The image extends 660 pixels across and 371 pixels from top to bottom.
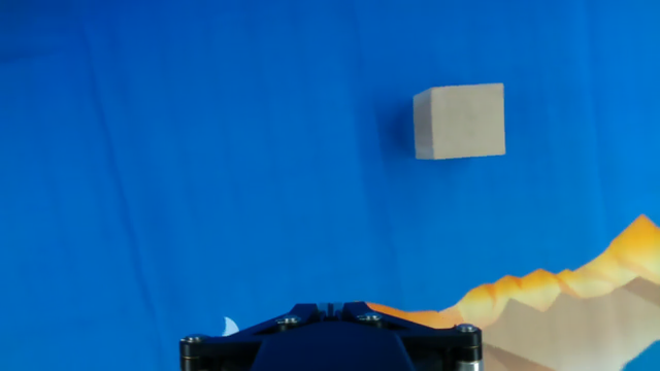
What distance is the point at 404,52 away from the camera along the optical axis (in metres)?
0.432

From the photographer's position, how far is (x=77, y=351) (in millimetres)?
435

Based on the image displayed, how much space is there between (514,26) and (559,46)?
1.91 inches

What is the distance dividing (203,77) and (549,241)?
14.30 inches

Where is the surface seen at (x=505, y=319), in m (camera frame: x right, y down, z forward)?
(0.169, 0.126, 0.461)

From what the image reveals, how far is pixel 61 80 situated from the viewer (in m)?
0.413

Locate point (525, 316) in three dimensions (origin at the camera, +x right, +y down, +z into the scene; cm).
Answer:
(18.9, 12.3, 46.2)

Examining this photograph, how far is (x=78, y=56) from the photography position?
1.351 feet

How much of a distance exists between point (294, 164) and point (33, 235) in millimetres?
244

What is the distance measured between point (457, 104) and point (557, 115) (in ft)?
0.433

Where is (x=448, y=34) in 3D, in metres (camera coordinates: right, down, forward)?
(0.106, -0.146, 0.434)

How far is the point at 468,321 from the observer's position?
0.458 m

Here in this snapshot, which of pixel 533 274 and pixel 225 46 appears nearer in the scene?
pixel 225 46

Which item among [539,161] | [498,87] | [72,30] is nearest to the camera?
[498,87]

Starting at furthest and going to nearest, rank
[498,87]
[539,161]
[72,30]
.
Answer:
[539,161], [72,30], [498,87]

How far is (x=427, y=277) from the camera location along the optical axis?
0.452m

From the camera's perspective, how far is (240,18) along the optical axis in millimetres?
419

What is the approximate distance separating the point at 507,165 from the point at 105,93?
1.237 feet

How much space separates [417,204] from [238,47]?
0.720 feet

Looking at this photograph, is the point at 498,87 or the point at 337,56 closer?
the point at 498,87

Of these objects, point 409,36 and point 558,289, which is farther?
point 558,289

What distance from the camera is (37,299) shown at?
16.86 inches

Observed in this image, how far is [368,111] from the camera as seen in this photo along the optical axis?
435 millimetres
